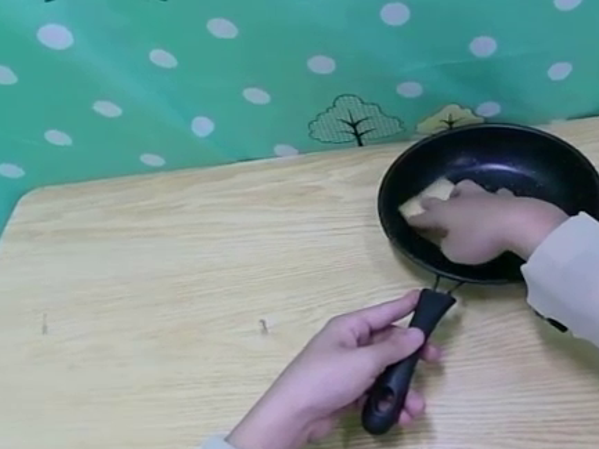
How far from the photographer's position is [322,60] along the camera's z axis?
23.80 inches

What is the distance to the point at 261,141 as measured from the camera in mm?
737

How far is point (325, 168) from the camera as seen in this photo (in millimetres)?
728

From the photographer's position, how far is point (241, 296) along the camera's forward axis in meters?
0.639

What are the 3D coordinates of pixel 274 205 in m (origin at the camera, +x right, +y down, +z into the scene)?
(-0.025, -0.023, 0.707)

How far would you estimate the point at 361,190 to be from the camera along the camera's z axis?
697mm

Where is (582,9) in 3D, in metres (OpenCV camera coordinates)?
(0.263, -0.222, 0.552)

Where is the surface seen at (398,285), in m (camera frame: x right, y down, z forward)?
(0.093, 0.063, 0.605)

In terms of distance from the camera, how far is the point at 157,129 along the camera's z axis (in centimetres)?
72.6

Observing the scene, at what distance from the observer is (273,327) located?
2.006 feet

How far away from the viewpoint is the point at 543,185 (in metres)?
0.635

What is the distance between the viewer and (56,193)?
80.5cm
